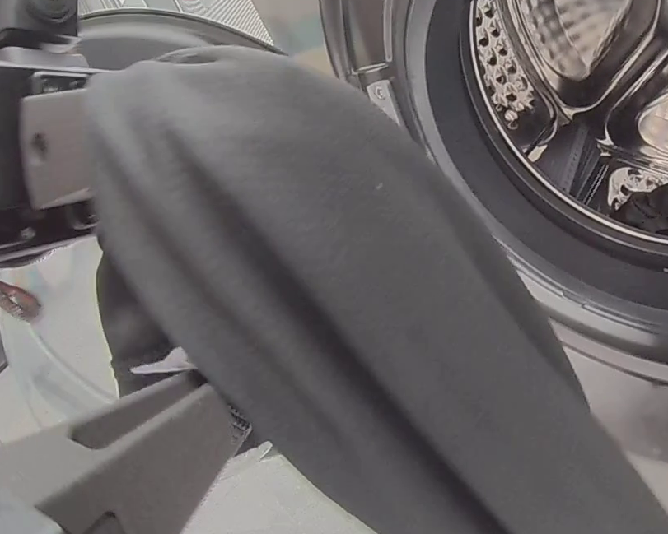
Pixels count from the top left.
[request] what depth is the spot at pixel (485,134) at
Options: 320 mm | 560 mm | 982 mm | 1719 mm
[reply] 320 mm
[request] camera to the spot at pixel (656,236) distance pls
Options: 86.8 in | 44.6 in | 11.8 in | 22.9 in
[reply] 11.8 in
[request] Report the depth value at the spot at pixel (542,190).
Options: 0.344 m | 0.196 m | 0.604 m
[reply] 0.344 m
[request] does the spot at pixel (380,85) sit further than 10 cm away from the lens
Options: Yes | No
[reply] Yes
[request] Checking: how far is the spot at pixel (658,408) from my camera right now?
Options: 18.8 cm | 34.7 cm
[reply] 34.7 cm
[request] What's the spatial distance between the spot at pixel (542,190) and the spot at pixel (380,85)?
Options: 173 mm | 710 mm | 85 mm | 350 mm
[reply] 173 mm
